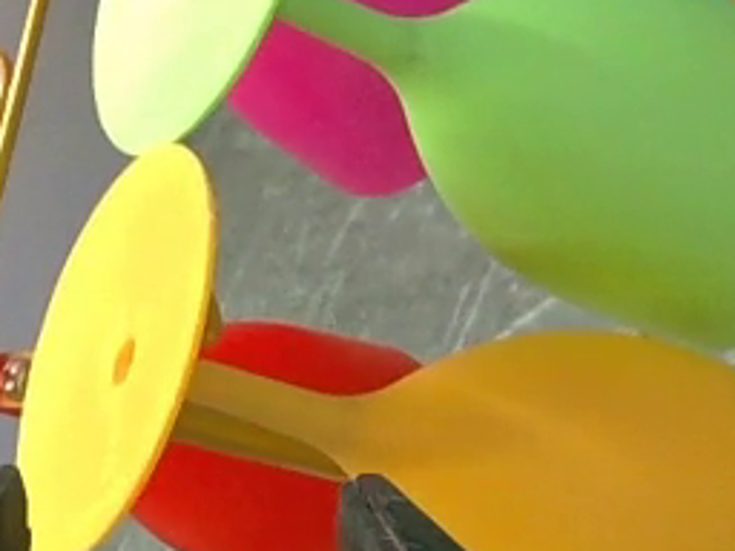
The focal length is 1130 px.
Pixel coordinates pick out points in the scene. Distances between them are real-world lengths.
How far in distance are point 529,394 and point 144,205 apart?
0.081m

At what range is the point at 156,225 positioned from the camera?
0.192 m

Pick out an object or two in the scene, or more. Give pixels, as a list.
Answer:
- yellow glass (661, 503)

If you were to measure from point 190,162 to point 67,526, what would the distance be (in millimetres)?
63

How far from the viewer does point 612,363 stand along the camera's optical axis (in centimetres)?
23.3

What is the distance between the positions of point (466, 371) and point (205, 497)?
115mm

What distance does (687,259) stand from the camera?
260 millimetres

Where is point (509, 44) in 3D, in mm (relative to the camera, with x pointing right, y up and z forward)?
(28, 46, 237)

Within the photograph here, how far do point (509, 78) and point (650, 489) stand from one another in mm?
85

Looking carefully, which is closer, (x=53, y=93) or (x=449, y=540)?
(x=449, y=540)

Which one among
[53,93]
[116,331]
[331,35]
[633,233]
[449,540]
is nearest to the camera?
[449,540]

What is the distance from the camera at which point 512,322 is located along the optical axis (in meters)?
0.594

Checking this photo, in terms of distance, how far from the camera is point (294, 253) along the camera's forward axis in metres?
0.762

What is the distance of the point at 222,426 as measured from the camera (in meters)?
0.205

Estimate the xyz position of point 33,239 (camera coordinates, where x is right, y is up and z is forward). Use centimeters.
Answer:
(-26.5, 2.9, 87.4)

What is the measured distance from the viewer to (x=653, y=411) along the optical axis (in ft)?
0.734

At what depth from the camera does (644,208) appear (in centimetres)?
25.0

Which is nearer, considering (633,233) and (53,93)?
(633,233)
